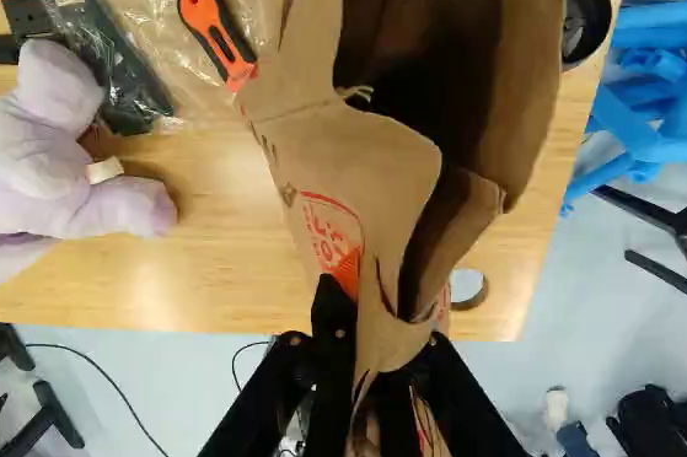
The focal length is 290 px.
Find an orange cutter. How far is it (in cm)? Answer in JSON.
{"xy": [204, 12], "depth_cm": 29.8}
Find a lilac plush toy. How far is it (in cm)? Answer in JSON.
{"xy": [32, 191], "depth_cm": 27.0}
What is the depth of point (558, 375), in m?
1.52
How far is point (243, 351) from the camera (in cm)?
148.2
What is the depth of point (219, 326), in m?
0.49
